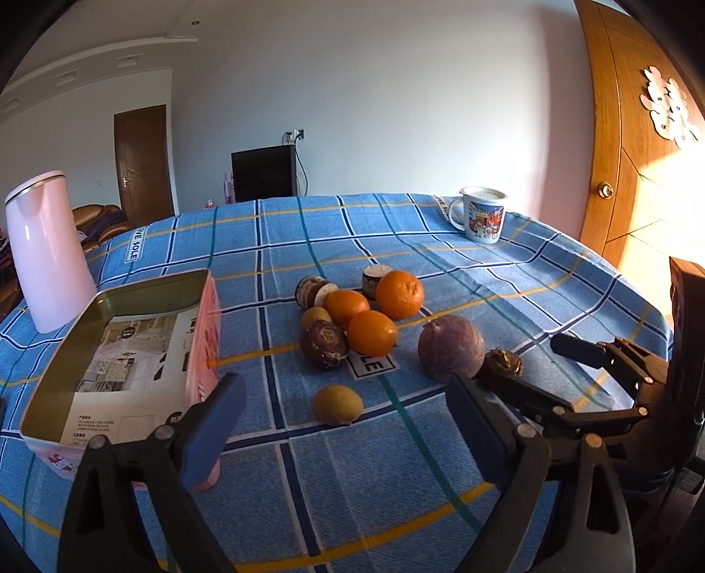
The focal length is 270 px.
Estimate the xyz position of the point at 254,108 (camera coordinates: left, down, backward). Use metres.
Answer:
(0.741, -1.582, -1.703)

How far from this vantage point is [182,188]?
320.4 cm

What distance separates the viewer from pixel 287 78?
1.390 meters

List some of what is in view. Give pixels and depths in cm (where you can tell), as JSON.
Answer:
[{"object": "small yellow-brown fruit", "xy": [338, 404], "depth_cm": 15.0}, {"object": "wooden door", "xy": [639, 154]}, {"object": "purple round fruit", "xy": [450, 346], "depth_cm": 16.3}, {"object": "blue checked tablecloth", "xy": [353, 485], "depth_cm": 11.9}, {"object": "open pink tin box", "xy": [132, 353], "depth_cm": 19.5}, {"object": "printed enamel mug", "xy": [483, 214], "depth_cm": 43.6}]

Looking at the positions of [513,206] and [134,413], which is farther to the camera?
[513,206]

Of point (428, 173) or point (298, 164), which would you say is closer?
point (428, 173)

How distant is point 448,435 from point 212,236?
42.7 cm

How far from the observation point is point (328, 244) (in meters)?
0.419

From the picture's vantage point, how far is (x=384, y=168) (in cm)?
132.0

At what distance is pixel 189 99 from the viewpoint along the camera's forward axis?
228.5cm

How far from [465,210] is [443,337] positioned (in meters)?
0.406

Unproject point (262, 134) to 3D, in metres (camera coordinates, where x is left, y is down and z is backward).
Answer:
(0.654, -1.327, -1.768)

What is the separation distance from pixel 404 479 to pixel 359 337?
0.108 meters

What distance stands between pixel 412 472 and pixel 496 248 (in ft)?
1.499

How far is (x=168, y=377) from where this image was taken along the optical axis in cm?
17.6

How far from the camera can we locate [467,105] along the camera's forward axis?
88.8 cm

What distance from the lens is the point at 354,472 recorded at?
0.415 ft

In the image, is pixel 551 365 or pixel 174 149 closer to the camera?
pixel 551 365
